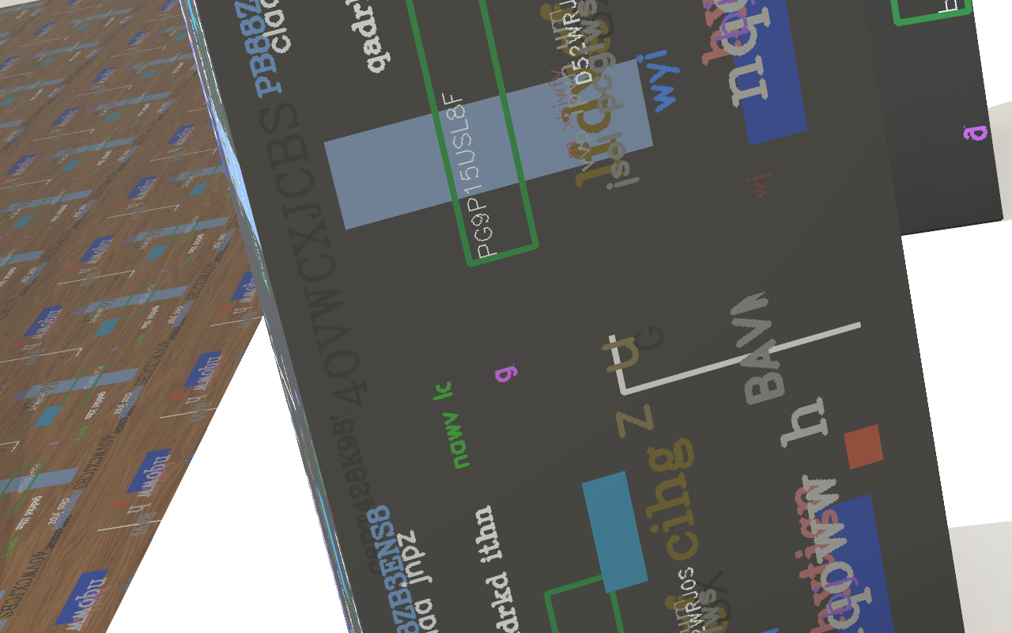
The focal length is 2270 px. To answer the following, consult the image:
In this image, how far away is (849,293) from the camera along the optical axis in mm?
357

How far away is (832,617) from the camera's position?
374mm

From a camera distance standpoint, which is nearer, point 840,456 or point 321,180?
point 321,180

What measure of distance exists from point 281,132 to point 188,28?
0.181ft

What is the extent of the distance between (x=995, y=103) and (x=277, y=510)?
0.281m

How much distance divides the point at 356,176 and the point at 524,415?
0.047m

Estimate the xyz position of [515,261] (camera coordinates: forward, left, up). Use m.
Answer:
(0.343, -0.001, 0.008)

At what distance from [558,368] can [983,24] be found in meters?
0.453

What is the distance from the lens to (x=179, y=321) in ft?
9.502

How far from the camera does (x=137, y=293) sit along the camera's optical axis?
9.987ft

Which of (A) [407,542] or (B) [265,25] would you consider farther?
(A) [407,542]

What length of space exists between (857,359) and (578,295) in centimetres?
4.8

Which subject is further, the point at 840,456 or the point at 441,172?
the point at 840,456

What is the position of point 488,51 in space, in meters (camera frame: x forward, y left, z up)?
(0.332, 0.003, 0.039)

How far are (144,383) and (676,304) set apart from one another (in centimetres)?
240.4

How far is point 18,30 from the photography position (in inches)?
196.72

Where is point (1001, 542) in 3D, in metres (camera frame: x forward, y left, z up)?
(0.428, -0.093, -0.043)

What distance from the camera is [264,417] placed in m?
0.569

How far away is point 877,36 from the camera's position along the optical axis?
573mm

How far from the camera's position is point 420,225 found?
338 millimetres

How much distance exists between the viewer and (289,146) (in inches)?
13.00
